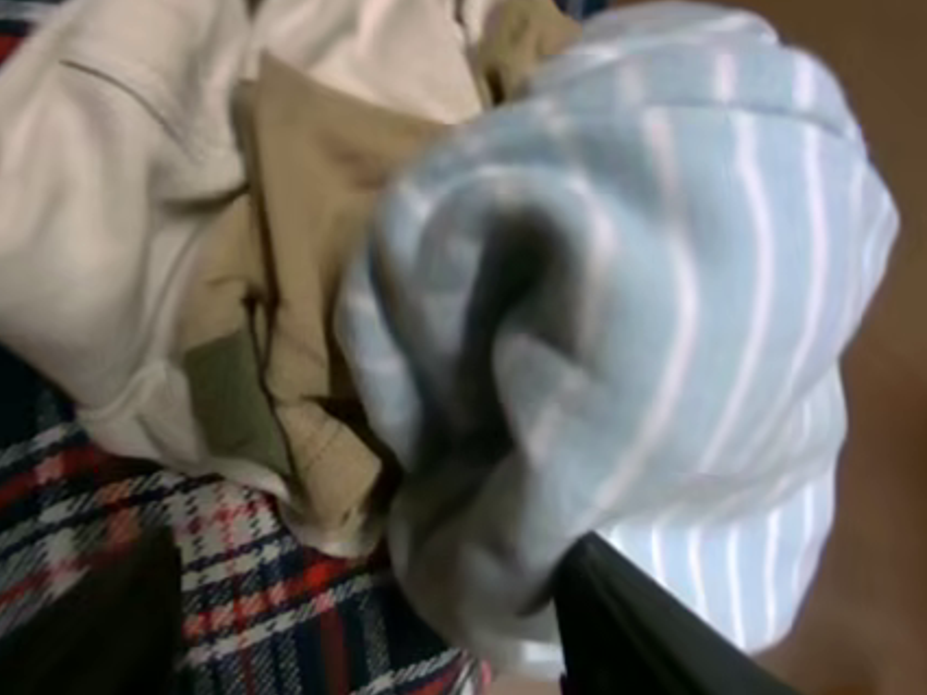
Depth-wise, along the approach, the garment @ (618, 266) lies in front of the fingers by 0.010 m.
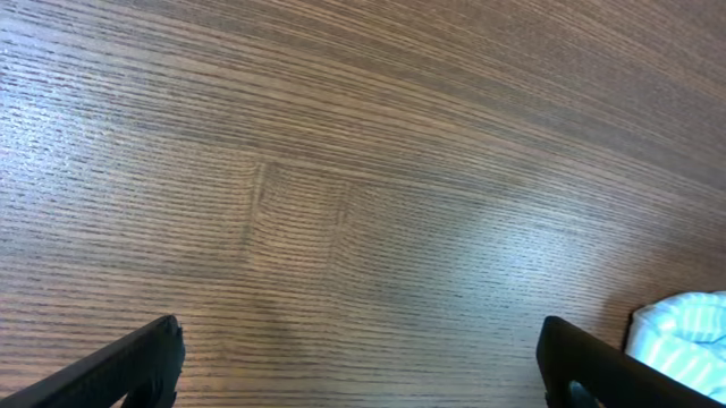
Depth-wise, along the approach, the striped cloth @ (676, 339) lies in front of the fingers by 0.090 m.
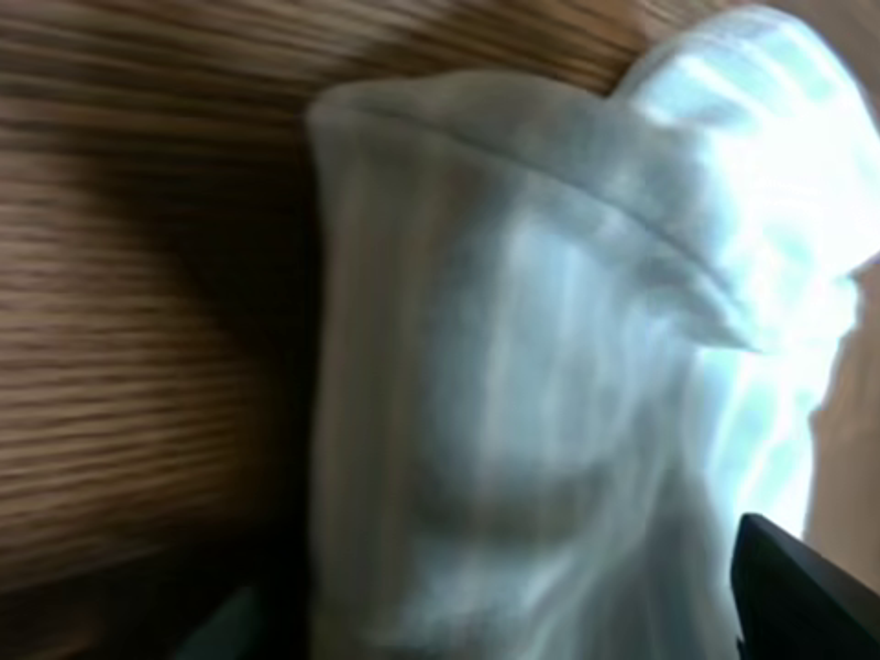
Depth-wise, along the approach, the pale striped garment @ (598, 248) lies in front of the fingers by 0.021 m.
